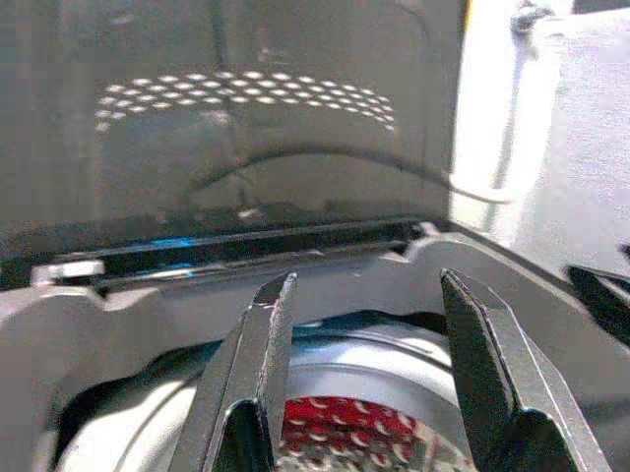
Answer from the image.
The garment at (345, 423) is it farther from camera than the point at (172, 311)? Yes or no?
Yes.
Which sits in front relative to the camera, the point at (516, 372) or the point at (84, 116)?
Closer: the point at (516, 372)
The point at (373, 159) or the point at (488, 19), which one's closer?
It's the point at (373, 159).
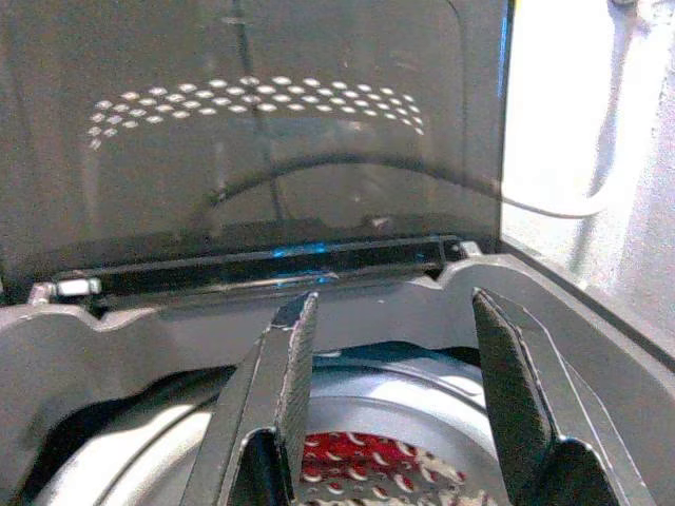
The point at (587, 459) is it farther from camera than the point at (434, 54)? Yes or no?
No.
The point at (569, 394) or the dark raised lid at (254, 138), which one's closer?
It's the point at (569, 394).
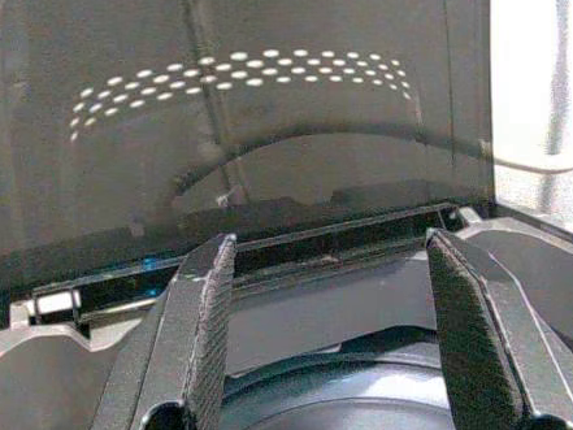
The point at (282, 143) is it farther from camera than the point at (185, 42)? Yes or no?
Yes.
The point at (539, 107) or the point at (95, 359), which one's closer?
It's the point at (95, 359).
